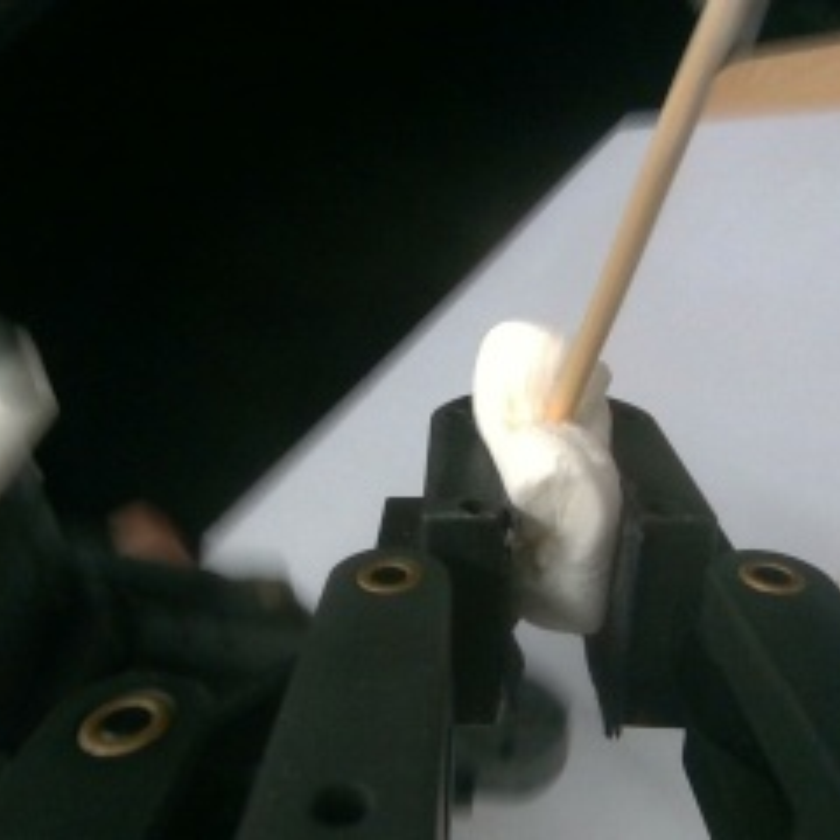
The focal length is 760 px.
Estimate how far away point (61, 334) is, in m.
0.931
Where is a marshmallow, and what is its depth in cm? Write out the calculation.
Pixel: (551, 456)
Opposite edges: (502, 482), (614, 470)
Size in the image = √((614 - 502)² + (482 - 470)²) = 113 px
True size ≈ 1.3 cm
Distance from the camera = focal length · true size / size in the image = 760 · 1.3 / 113 = 8.7 cm
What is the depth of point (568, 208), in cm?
48.7
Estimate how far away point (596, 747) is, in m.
0.225
